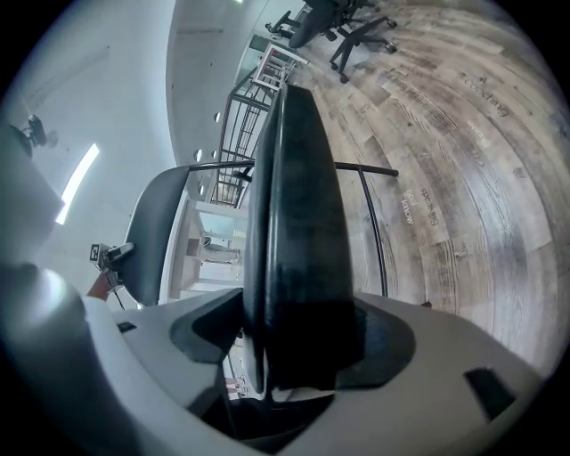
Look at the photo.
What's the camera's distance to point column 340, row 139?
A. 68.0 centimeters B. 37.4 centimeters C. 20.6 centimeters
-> A.
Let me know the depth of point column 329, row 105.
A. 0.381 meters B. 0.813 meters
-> B.
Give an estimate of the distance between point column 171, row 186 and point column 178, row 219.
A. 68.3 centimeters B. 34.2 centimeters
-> B.
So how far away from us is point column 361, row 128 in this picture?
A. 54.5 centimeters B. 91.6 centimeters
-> A.
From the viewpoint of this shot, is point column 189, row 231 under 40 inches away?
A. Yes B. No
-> A.
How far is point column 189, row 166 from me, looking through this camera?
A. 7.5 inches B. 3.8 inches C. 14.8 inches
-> C.
